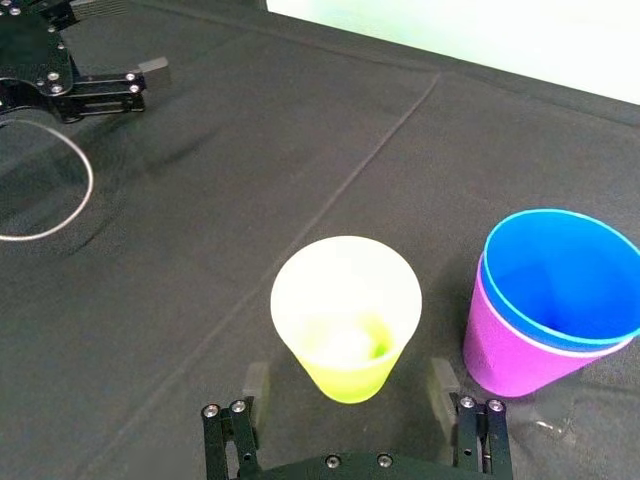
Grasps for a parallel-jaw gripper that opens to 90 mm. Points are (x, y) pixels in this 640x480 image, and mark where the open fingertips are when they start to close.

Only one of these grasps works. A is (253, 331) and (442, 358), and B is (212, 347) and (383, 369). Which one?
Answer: A

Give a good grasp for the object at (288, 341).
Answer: [[261, 330], [435, 321]]

